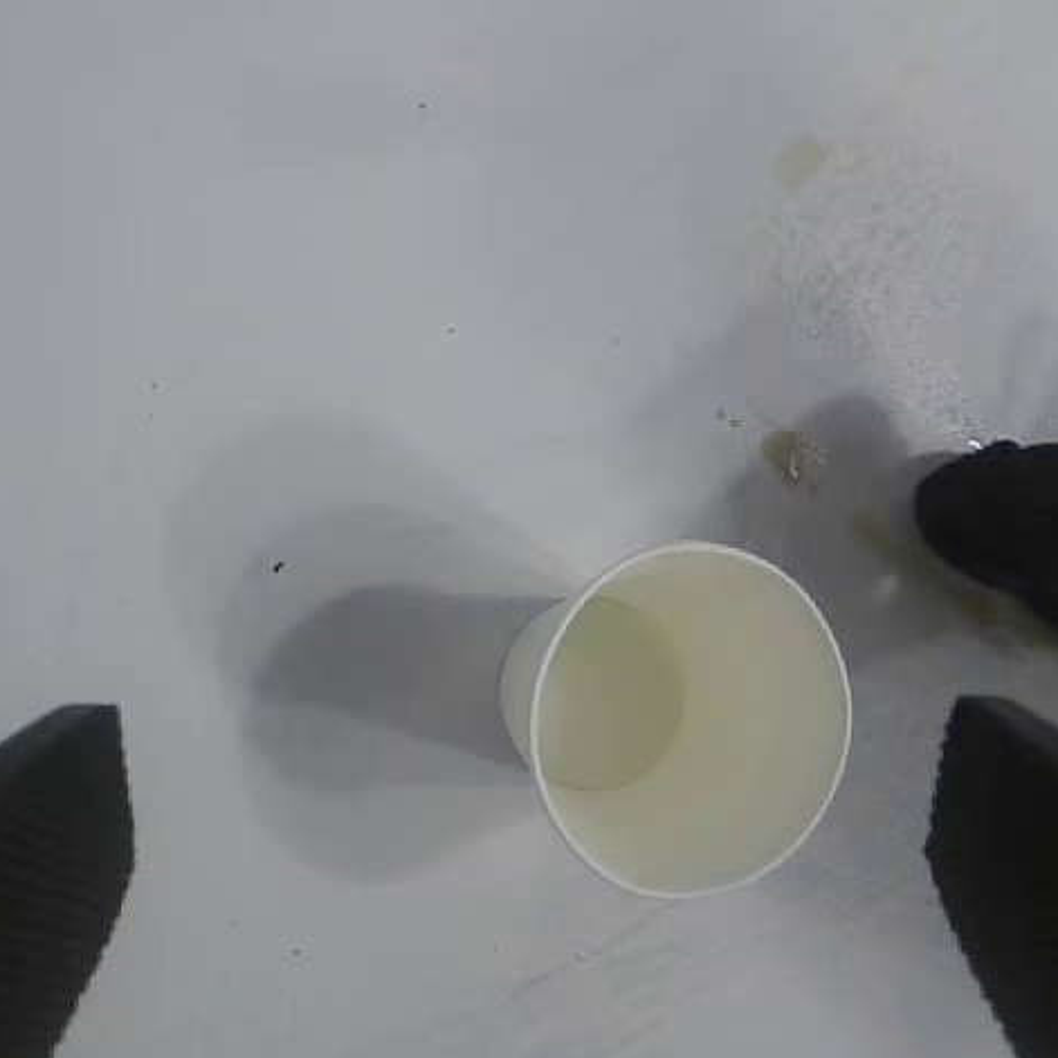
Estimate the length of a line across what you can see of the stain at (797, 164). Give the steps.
Actual size: about 1.8 cm
Edge pixels: (780, 182), (820, 142)
Apparent size = sqrt((820 - 780)^2 + (182 - 142)^2) = 57 px
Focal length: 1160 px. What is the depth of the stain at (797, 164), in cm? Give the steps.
Distance = focal length * actual size / apparent size = 1160 * 1.8 / 57 = 36.6 cm
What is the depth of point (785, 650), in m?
0.260
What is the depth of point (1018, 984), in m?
0.107
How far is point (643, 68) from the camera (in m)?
0.331
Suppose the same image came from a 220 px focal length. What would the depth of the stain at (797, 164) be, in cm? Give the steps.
Distance = focal length * actual size / apparent size = 220 * 1.8 / 57 = 6.9 cm
